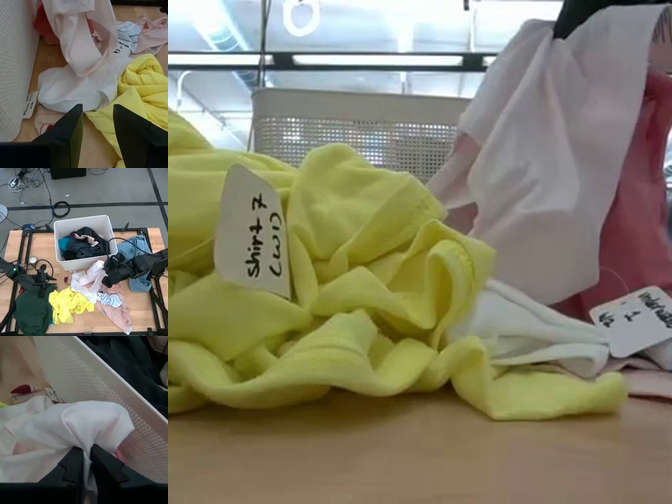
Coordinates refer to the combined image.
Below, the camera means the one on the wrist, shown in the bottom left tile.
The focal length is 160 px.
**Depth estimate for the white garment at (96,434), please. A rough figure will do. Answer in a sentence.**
Looking through the camera, the white garment at (96,434) is about 11cm away.

